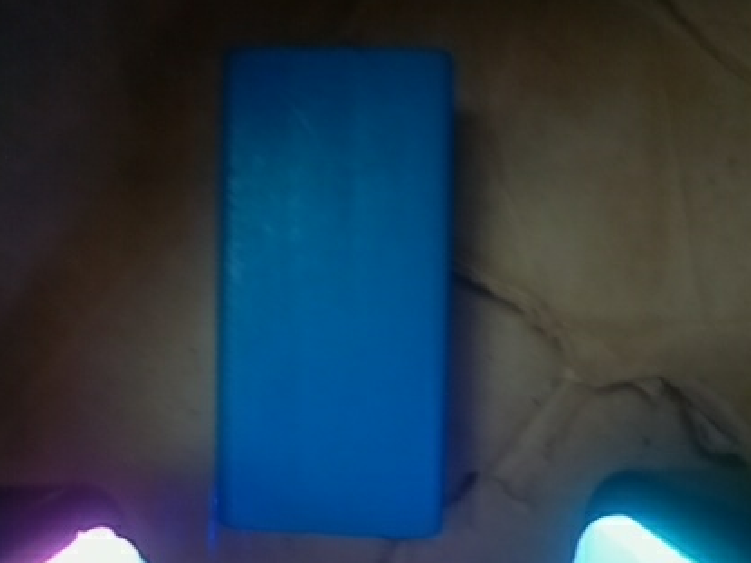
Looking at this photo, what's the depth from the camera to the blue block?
8.2 centimeters
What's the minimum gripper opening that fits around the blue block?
3.2 centimeters
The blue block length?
6.7 centimeters
